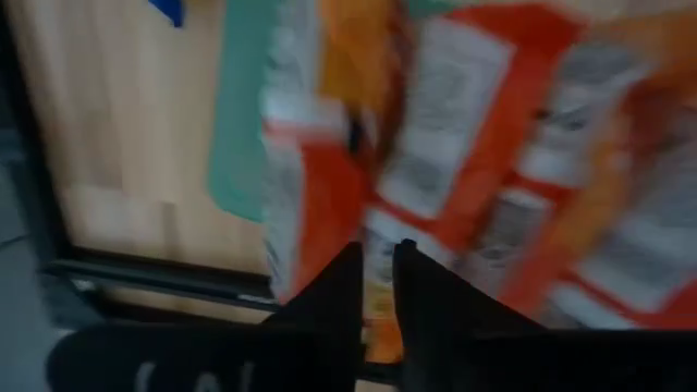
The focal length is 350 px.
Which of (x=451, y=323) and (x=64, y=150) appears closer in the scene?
(x=451, y=323)

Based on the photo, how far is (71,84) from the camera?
0.836ft

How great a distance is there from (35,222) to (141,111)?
5.51 inches

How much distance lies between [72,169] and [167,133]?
9.7 cm

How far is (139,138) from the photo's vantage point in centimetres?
26.2

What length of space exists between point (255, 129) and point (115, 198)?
14.1 centimetres

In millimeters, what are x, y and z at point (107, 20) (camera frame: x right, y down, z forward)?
(-163, -120, 234)

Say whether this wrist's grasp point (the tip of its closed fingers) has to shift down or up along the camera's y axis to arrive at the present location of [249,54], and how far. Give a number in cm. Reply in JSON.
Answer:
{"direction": "up", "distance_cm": 11.2}

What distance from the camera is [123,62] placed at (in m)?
0.243

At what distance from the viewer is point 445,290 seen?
0.238 ft

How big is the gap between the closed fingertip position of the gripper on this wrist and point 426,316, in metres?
0.036

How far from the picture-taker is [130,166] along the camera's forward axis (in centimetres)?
27.1

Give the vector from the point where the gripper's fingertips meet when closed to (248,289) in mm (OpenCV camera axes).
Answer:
(-91, 53, 171)

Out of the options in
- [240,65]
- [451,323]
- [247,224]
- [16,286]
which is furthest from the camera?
[16,286]

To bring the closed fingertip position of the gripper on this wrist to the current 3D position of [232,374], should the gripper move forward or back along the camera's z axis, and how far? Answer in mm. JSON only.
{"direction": "back", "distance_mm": 74}

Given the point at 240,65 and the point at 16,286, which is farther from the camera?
the point at 16,286

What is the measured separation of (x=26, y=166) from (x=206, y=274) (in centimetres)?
15.6

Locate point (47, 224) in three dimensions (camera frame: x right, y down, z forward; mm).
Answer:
(-253, 21, 291)

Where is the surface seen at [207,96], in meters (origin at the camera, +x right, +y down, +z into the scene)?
(-0.099, -0.071, 0.242)

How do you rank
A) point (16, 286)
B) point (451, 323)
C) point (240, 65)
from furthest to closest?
point (16, 286)
point (240, 65)
point (451, 323)

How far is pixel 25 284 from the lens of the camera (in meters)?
0.323

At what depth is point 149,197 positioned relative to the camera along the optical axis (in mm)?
279

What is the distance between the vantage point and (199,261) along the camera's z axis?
29.3 cm

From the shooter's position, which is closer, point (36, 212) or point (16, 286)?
point (36, 212)

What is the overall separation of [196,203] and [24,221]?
0.490 feet

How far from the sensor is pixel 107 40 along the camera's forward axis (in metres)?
0.239

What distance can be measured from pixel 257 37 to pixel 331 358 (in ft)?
0.731
